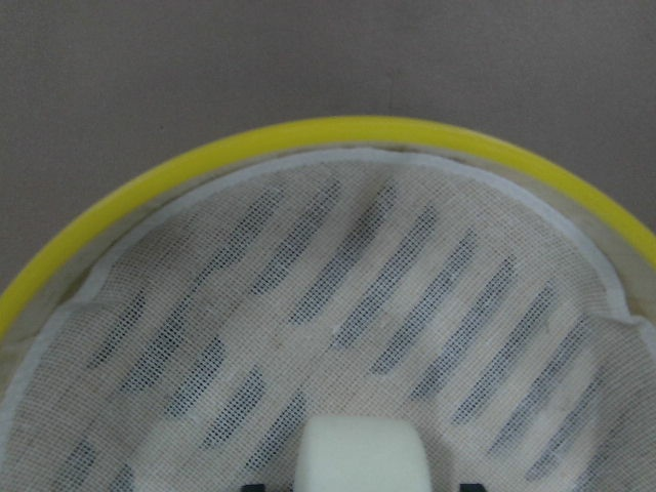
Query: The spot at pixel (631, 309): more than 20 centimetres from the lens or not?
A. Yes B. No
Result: B. No
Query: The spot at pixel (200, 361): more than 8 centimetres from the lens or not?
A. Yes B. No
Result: A. Yes
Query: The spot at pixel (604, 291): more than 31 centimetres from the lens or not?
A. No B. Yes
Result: A. No
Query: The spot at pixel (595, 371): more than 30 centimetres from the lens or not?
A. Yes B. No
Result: B. No
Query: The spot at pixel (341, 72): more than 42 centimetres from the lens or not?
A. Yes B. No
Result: B. No
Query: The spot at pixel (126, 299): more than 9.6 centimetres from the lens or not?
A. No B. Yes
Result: B. Yes
